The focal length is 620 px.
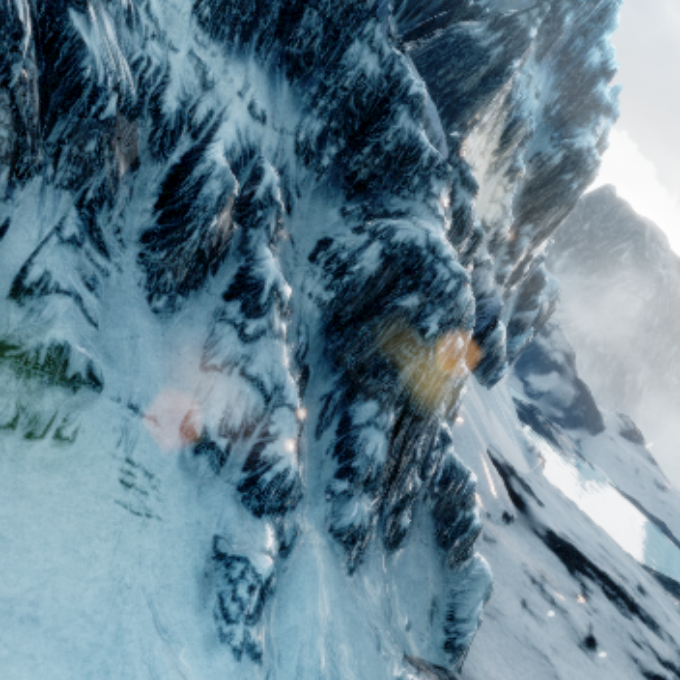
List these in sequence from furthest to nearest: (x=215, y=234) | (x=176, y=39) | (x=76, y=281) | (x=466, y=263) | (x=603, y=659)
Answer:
1. (x=603, y=659)
2. (x=466, y=263)
3. (x=176, y=39)
4. (x=215, y=234)
5. (x=76, y=281)

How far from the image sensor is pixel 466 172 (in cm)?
868

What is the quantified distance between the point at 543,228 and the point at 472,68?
7000mm

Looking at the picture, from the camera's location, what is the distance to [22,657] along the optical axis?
248 cm

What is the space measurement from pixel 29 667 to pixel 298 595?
2.08m

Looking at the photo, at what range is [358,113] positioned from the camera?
6.15 m

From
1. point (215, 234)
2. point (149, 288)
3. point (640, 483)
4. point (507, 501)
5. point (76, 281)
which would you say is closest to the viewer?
point (76, 281)

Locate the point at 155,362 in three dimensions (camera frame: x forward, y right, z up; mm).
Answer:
(3898, -1165, -153)

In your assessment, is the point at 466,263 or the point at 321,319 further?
the point at 466,263

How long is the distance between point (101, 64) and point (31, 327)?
5.30ft

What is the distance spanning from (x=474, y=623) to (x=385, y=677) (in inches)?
71.9

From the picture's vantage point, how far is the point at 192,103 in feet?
15.4

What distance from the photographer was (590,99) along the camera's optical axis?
74.2ft

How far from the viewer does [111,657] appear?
2.77 m

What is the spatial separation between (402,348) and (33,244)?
3.06 metres

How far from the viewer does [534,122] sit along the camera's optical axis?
70.0ft

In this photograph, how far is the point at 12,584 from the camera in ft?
8.68

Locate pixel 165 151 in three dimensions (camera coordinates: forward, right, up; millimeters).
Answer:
(4382, -1211, 1288)

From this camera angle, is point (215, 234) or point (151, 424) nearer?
point (151, 424)

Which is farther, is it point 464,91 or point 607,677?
point 464,91

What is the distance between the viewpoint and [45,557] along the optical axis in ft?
9.28

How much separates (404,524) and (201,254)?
132 inches

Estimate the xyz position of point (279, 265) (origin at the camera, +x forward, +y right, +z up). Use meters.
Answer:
(5.19, -0.50, 0.60)
